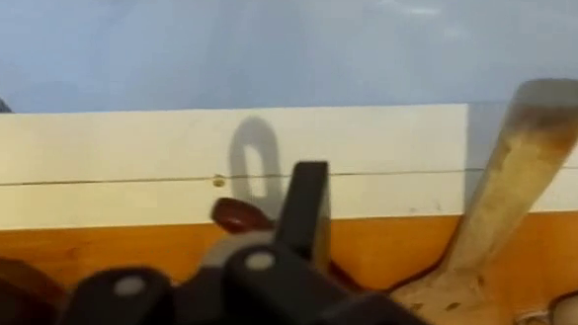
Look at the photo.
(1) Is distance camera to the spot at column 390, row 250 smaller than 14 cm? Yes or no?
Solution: No.
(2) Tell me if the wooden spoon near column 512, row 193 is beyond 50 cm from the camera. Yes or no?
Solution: No.
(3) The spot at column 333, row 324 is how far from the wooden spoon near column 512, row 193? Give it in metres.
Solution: roughly 0.167 m
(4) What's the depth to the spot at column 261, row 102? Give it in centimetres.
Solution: Roughly 66.2 cm.
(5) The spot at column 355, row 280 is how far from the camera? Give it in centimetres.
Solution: Approximately 37.1 cm.
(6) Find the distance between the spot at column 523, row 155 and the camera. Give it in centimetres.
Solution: Roughly 22.0 cm from the viewpoint.
